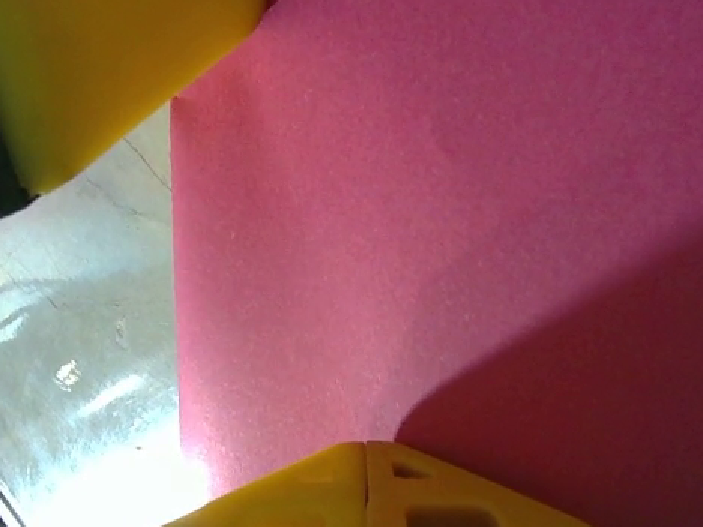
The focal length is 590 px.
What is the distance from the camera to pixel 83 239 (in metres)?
0.144

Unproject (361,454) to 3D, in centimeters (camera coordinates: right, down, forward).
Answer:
(0.1, 2.8, 8.6)

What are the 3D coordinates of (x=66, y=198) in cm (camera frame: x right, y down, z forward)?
(-6.9, -1.6, 14.3)

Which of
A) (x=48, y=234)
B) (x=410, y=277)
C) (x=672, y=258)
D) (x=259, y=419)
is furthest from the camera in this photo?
(x=48, y=234)

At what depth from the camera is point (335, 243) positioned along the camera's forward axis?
0.086 metres

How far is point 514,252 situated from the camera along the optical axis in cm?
6.8

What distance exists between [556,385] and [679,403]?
0.043 feet

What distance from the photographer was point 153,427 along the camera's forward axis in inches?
5.87

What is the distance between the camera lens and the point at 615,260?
0.060m

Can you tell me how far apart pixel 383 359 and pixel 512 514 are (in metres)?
0.028

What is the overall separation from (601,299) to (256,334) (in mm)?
63

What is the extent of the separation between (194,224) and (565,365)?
7.1 centimetres

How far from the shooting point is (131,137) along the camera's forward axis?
11.5 cm

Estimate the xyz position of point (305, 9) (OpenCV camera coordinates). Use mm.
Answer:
(-6, -33, 77)

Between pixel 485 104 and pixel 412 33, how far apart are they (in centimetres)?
1.2

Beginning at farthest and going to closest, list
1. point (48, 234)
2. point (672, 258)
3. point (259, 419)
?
point (48, 234) → point (259, 419) → point (672, 258)

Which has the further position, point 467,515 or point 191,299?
point 191,299

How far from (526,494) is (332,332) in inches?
1.42

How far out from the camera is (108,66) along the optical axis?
60 mm

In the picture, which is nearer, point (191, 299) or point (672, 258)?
point (672, 258)

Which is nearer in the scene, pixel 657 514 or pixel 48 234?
pixel 657 514

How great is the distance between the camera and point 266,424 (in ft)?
0.374

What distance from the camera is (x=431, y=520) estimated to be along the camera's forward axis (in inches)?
2.85
